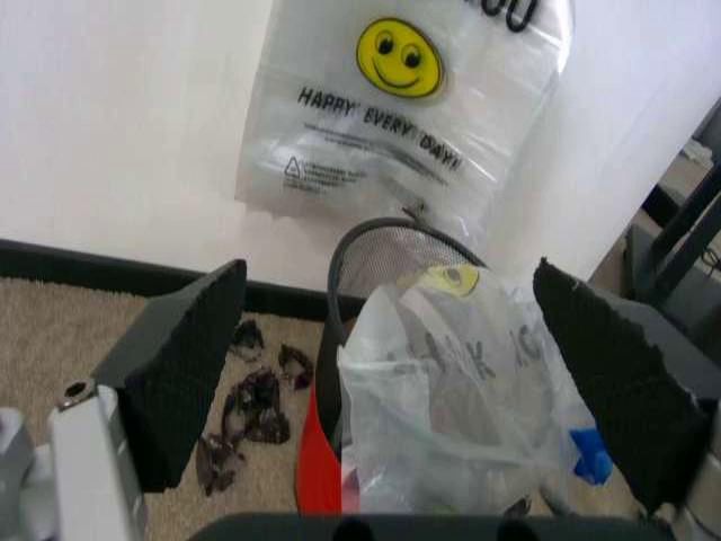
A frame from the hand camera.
### What's the 3D distance the spot at <260, 192> to the bin at <372, 241>?
13.4 centimetres.

### Camera distance of the spot at <260, 192>?
41.7 centimetres.

### Length of the straight line joining the spot at <384, 444> and the spot at <212, 67>?
36.6 centimetres.

